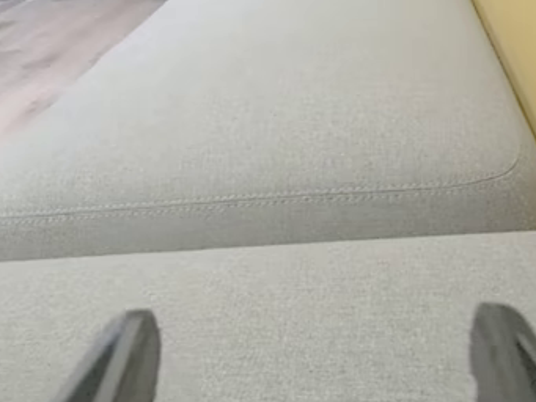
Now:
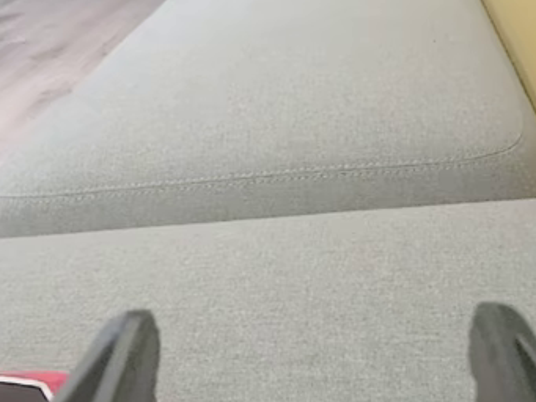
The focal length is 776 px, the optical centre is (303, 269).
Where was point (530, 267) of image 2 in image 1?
[526, 313]
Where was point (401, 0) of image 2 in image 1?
[395, 15]
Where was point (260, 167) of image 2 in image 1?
[241, 189]
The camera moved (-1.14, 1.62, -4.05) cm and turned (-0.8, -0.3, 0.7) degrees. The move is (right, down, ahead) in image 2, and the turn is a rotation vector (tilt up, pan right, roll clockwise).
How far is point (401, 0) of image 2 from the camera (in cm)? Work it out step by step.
In image 1: (395, 15)
Lens distortion: small
Without the rotation = (395, 15) rotated by (0.8, 0.3, -0.7) degrees = (396, 2)
Parallax in x = 396 - 401 = -5 px, too small to triangulate
Estimated depth: about 107.5 cm
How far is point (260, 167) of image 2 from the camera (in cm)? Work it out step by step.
In image 1: (241, 189)
Lens distortion: small
Without the rotation = (241, 189) rotated by (0.8, 0.3, -0.7) degrees = (244, 179)
Parallax in x = 244 - 260 = -16 px
Pixels from centre = 244 - 303 = -59 px
Depth = (focal length * move right - pixels from centre * move ahead) / parallax = (776 * (-1.14) - (-59) * (-4.05)) / (-16) = (-884.64 - 238.95) / (-16) = -1123.59 / (-16) = 70.2 cm
